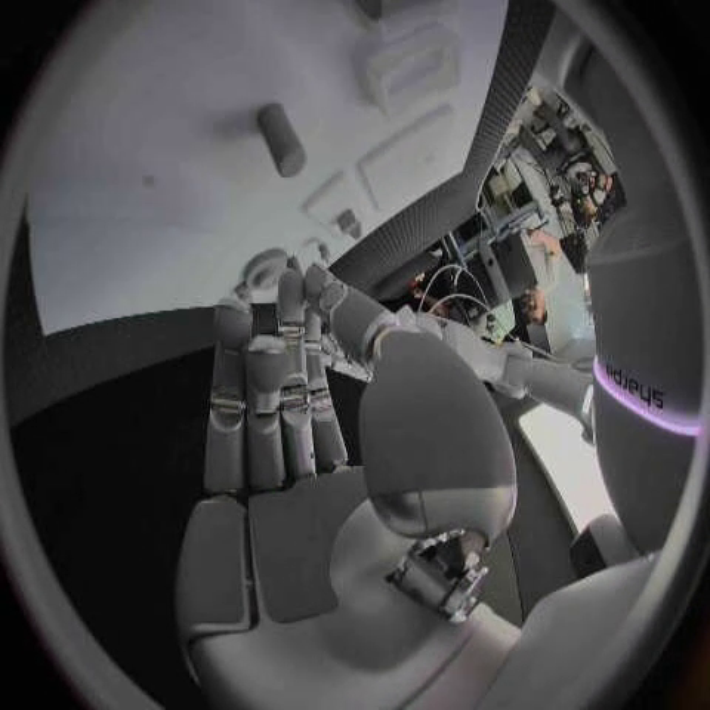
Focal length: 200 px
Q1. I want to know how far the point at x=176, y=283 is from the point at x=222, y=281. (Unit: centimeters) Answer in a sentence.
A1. The vector from the point at x=176, y=283 to the point at x=222, y=281 has a length of 6.0 centimeters.

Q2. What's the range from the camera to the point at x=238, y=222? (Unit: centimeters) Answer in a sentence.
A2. The estimated depth of the point at x=238, y=222 from the camera is 14.2 centimeters.

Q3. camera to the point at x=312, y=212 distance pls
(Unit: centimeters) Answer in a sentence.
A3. The z-distance from the camera to the point at x=312, y=212 is 19.4 centimeters.

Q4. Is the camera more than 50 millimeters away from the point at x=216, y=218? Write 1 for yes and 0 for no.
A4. 1

